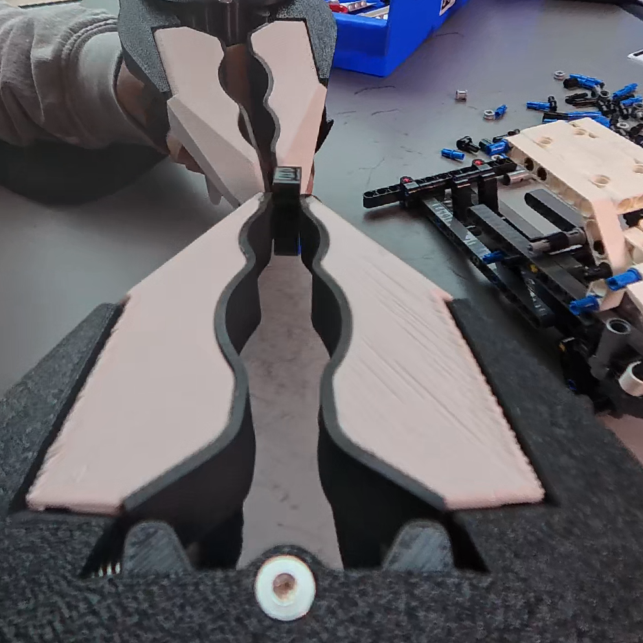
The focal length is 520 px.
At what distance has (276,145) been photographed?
0.17 meters

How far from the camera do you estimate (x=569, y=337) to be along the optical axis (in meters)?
0.23

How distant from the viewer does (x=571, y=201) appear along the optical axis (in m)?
0.19

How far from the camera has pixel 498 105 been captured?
390 mm

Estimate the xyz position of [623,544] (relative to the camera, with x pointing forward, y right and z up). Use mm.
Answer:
(66, 34, -24)

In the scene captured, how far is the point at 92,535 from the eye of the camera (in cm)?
6.3

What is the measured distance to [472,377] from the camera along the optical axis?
3.30 inches

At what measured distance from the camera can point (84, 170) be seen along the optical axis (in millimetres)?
330

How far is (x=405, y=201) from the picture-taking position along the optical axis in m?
0.31

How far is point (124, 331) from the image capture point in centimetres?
8.8
